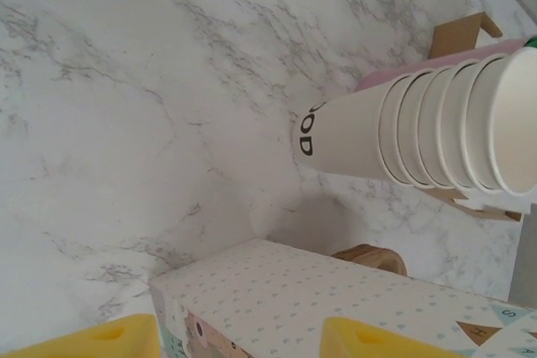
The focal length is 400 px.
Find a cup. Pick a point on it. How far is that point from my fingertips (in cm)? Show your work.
Where the fingertips would meet: at (241, 337), depth ≈ 9.5 cm
Cup: at (514, 104), depth ≈ 23.0 cm
Forward = object depth - fingertip depth = 23.0 - 9.5 = 13.5 cm
Right of the fingertips ≈ 16.3 cm
Down from the fingertips ≈ -9.5 cm
Total distance = √(forward² + right² + down²) = √(13.5² + 16.3² + (-9.5)²) = 23.2 cm
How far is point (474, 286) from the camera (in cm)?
61.5
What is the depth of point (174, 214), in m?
0.324
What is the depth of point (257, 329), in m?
0.205
